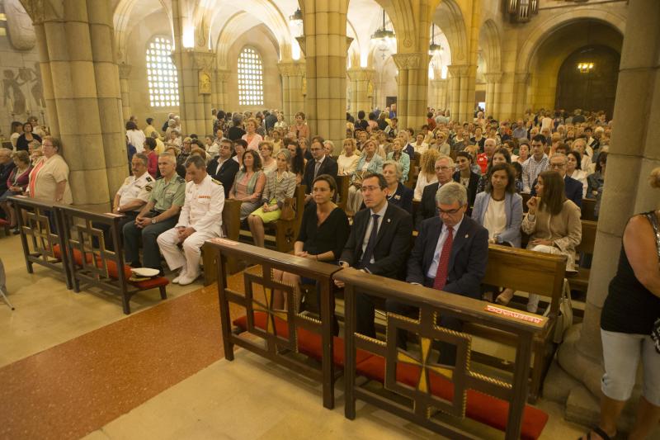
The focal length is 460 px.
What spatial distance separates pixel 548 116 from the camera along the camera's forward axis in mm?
18859

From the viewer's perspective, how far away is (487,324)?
232cm

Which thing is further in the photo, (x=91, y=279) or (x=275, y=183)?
(x=275, y=183)

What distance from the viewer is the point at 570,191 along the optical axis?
5.30 m

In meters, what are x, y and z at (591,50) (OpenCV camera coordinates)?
(13.51, -8.72, 23.58)

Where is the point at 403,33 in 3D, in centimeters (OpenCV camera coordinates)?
(235, -601, 1473)

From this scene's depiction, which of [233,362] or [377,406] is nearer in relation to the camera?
[377,406]

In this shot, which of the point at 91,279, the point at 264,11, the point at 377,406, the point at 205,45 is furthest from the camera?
the point at 264,11

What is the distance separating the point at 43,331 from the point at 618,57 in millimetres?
26608

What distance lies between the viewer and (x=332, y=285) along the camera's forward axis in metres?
2.98

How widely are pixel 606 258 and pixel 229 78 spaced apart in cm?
2768

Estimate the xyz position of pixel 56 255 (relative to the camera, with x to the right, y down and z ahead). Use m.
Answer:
(-3.30, 0.43, 5.52)

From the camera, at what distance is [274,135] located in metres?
12.3

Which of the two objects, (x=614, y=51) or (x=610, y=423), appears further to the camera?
(x=614, y=51)

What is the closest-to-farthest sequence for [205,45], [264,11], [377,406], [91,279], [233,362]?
[377,406] < [233,362] < [91,279] < [205,45] < [264,11]

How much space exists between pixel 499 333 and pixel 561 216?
187cm

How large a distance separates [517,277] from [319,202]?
5.83ft

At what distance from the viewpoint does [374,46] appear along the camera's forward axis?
75.1 ft

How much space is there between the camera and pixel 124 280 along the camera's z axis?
468cm

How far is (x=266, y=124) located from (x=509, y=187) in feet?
44.2

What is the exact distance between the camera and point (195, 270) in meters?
5.55

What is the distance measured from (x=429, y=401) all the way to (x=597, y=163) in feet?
18.7

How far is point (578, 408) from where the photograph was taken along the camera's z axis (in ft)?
9.77
